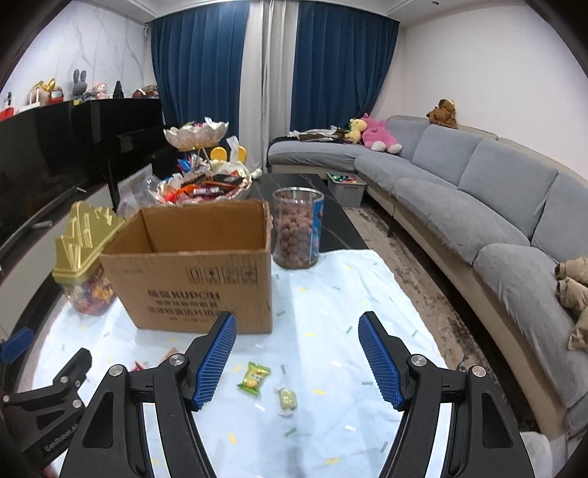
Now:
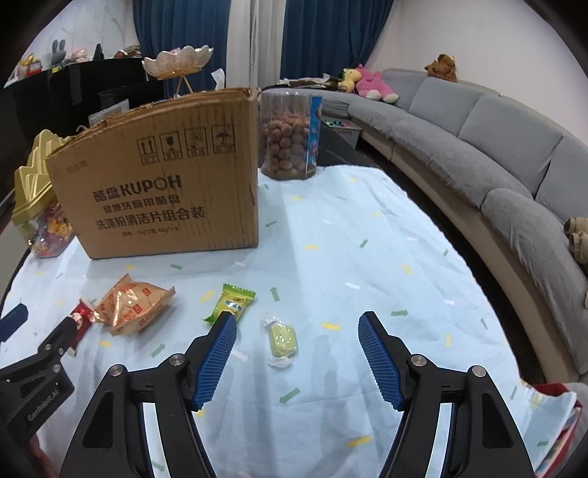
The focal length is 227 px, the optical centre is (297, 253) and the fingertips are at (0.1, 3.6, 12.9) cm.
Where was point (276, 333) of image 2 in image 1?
[284, 395]
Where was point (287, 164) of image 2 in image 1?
[295, 257]
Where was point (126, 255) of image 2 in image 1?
[170, 330]
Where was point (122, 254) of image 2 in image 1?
[167, 329]
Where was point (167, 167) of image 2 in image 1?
[209, 287]
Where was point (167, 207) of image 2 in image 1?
[208, 308]
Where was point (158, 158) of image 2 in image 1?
[203, 281]
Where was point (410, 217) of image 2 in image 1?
[390, 302]
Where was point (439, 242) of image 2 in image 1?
[411, 323]
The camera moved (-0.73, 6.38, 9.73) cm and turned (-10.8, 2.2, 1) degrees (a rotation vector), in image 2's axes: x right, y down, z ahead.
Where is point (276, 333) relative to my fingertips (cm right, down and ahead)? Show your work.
Match in image 1: (284, 395)
Lens distortion: too large to triangulate
Depth by eye ≈ 16.0 cm
Right of the camera ≈ -1.5 cm
Down from the camera ≈ 5.9 cm
From the fingertips = (right, down, depth) - fingertips = (-1.5, 5.9, 16.0) - (0.1, 3.6, 12.9) = (-1.6, 2.3, 3.1) cm
Would the fingertips close on that exact spot? no
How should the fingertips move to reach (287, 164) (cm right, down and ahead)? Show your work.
Match in image 1: (295, 257)
Lens distortion: too large to triangulate
Depth by eye ≈ 33.0 cm
Right of the camera ≈ -1.4 cm
Down from the camera ≈ -13.7 cm
From the fingertips = (right, down, depth) - fingertips = (-1.4, -13.7, 33.0) - (0.1, 3.6, 12.9) = (-1.5, -17.3, 20.1) cm
Would the fingertips close on that exact spot? no
